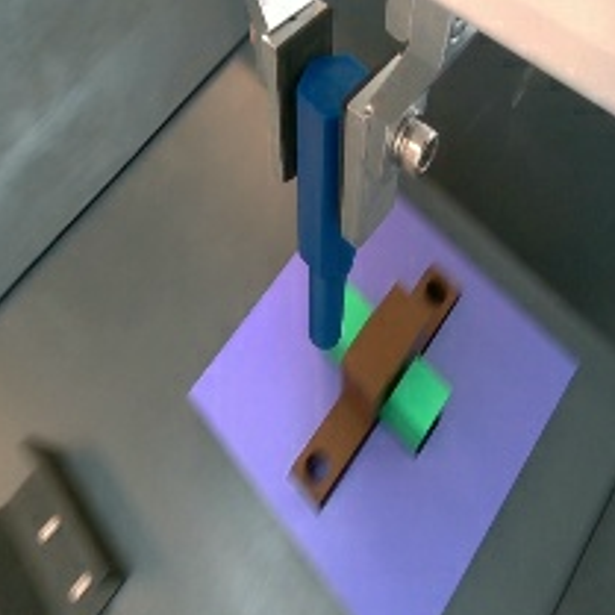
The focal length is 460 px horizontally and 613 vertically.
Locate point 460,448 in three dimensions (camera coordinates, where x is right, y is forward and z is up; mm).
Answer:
(121, 365, -83)

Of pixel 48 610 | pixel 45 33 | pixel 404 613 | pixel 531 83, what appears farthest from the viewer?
pixel 45 33

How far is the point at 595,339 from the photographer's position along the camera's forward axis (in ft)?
1.427

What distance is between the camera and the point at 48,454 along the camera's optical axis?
0.413 m

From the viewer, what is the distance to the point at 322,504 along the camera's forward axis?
1.185ft

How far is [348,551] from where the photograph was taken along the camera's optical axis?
1.151ft

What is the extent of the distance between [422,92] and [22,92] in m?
0.508

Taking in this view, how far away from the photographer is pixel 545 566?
1.267 ft

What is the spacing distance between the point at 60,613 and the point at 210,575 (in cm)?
12.9

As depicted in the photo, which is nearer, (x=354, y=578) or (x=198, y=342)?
(x=354, y=578)

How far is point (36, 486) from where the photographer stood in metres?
0.429

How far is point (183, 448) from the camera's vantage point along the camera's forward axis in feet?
1.429

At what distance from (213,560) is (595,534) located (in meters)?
0.323

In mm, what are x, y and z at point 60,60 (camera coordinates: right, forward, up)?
(-267, 483, 201)

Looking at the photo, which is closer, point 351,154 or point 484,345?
point 351,154

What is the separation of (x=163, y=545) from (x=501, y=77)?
0.426 metres

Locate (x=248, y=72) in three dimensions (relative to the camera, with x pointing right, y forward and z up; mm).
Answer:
(-73, 558, 219)

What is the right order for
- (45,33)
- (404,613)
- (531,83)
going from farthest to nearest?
(45,33) > (531,83) > (404,613)

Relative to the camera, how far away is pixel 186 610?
0.397 meters

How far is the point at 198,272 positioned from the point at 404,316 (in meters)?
0.250

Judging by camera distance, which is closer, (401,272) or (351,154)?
(351,154)

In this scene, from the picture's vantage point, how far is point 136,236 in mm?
503

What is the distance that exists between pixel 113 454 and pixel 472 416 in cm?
32.6
